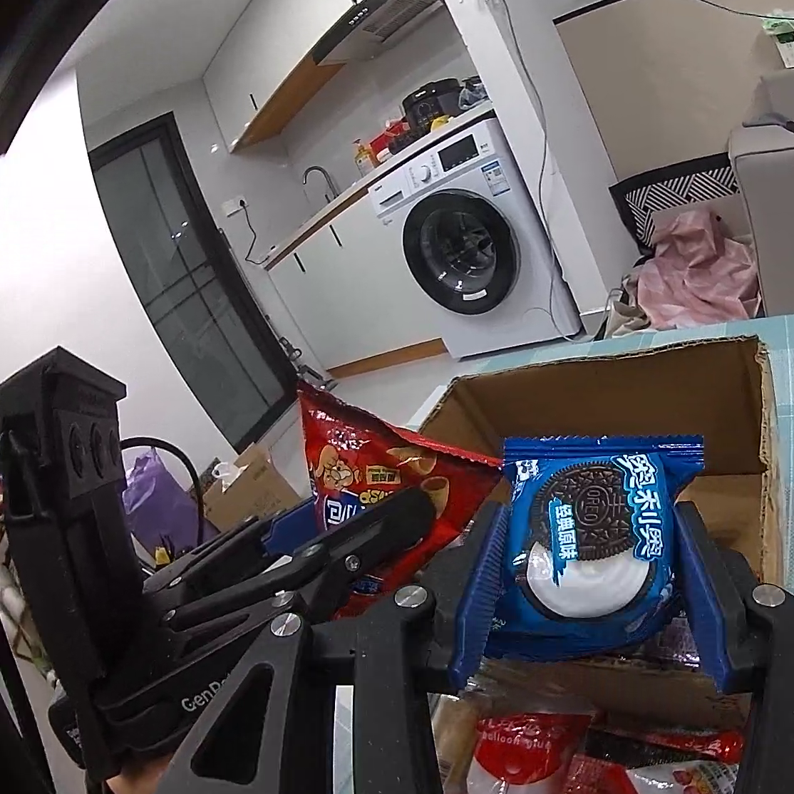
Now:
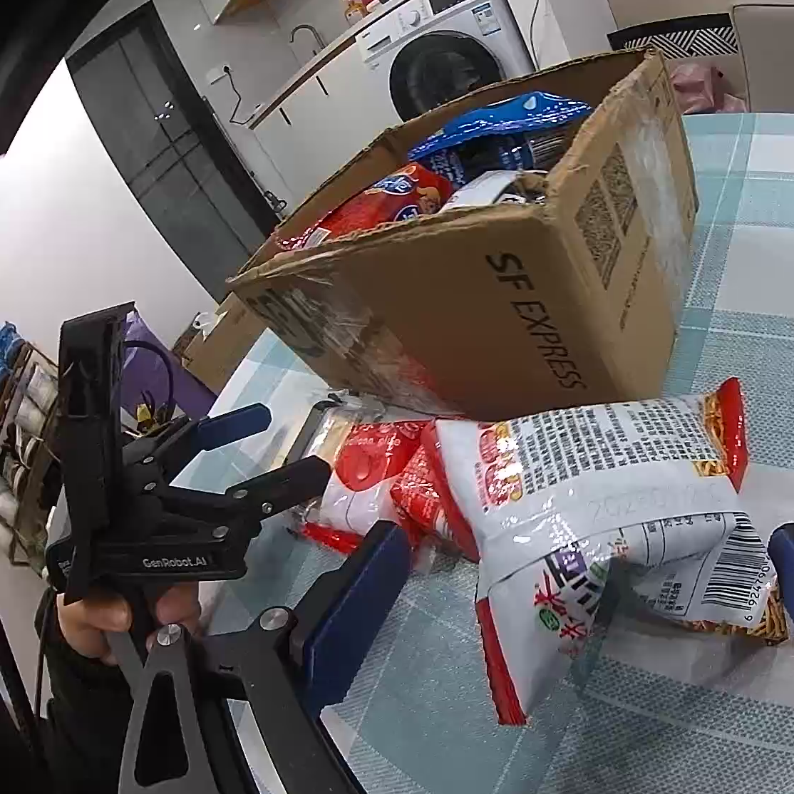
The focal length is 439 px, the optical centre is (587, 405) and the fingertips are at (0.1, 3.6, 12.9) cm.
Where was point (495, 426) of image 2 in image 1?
[693, 782]
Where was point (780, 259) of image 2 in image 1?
out of view
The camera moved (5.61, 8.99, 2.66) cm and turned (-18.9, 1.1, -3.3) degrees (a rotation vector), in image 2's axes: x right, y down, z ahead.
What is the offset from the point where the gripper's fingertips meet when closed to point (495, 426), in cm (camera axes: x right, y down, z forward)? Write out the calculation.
Same point in image 1: (693, 782)
Lens distortion: too large to triangulate
Depth ~ 12.8 cm
Right of the camera = (x - centre x) * depth / focal length = (495 - 587) * 12.8 / 439 = -2.7 cm
Down from the camera = (y - centre y) * depth / focal length = (426 - 405) * 12.8 / 439 = 0.6 cm
Offset = (right, down, depth) - fingertips = (-2.7, 0.6, 12.8) - (0.1, 3.6, 12.9) = (-2.8, -3.0, -0.1) cm
If I closed now, would that point be between the fingertips? no
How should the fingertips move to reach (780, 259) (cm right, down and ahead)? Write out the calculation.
Same point in image 1: out of view, so can't triangulate
Depth ~ 23.1 cm
Right of the camera ~ 11.4 cm
Down from the camera ~ -8.7 cm
Offset = (right, down, depth) - fingertips = (11.4, -8.7, 23.1) - (0.1, 3.6, 12.9) = (11.3, -12.3, 10.2) cm
If I closed now, would that point be between the fingertips? no
